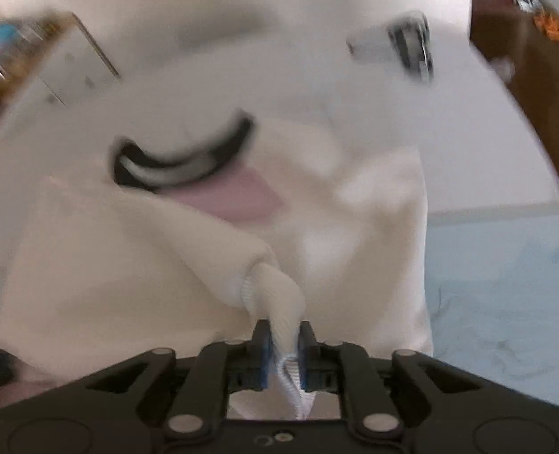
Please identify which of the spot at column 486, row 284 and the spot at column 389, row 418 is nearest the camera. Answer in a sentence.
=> The spot at column 389, row 418 is nearer.
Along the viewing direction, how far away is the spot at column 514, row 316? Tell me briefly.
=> 16.4 cm or so.
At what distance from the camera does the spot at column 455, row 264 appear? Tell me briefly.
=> Depth: 19.0 cm.
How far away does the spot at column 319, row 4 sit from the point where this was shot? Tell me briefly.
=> Maybe 86.8 cm.
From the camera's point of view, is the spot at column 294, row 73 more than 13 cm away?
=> Yes
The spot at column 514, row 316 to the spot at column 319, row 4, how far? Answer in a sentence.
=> I'd say 102.1 cm.
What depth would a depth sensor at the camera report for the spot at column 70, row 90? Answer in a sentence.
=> The spot at column 70, row 90 sits about 84.1 cm away.
